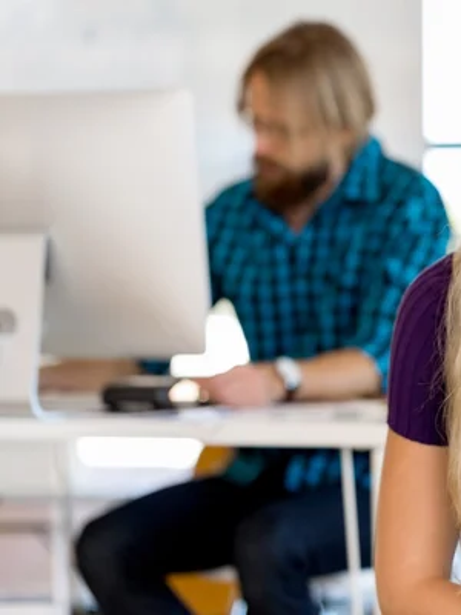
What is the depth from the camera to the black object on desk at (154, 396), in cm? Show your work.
Edge pixels: (101, 397), (202, 390)
Actual span parallel to the image plane ~ 12.3 cm
Span in pixels = sqrt((202 - 101)**2 + (397 - 390)**2) = 101 px
Focal length ~ 2200 px
Depth = focal length * actual span / span in pixels = 2200 * 12.3 / 101 = 267.9 cm
